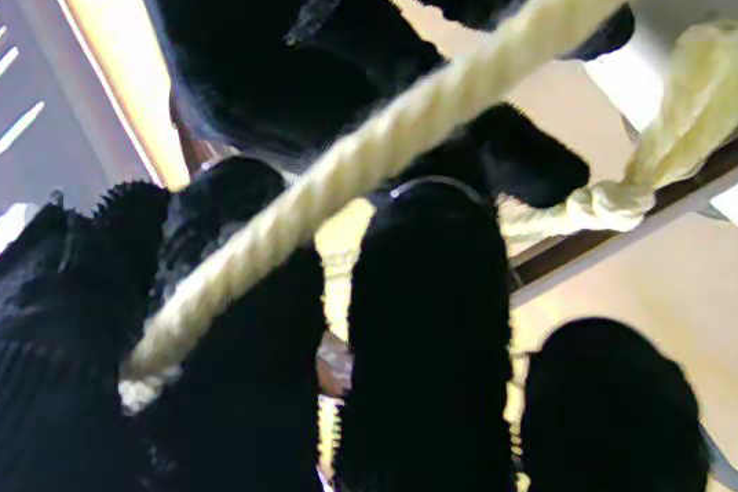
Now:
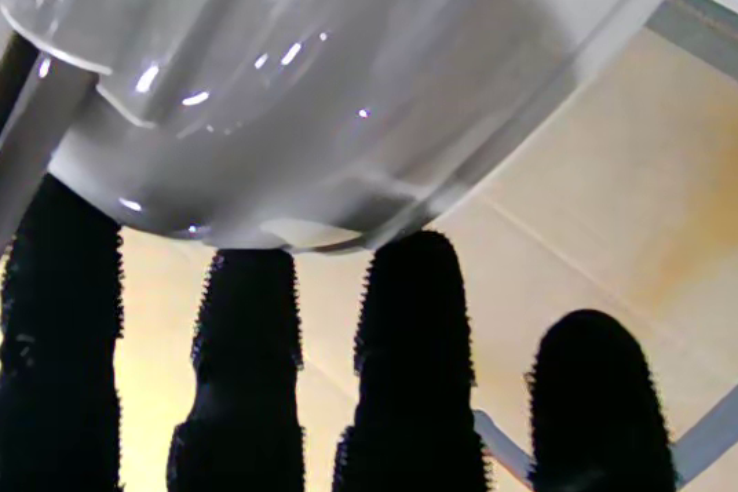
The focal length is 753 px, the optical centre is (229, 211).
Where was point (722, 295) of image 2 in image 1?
out of view
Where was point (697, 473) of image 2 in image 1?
out of view
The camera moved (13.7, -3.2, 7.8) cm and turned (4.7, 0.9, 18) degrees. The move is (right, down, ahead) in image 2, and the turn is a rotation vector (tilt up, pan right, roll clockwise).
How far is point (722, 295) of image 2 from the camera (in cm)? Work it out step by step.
Same point in image 1: out of view, so can't triangulate
Depth ≈ 23.9 cm
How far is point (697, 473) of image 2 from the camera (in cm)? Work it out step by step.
Same point in image 1: out of view, so can't triangulate
Depth ≈ 24.5 cm
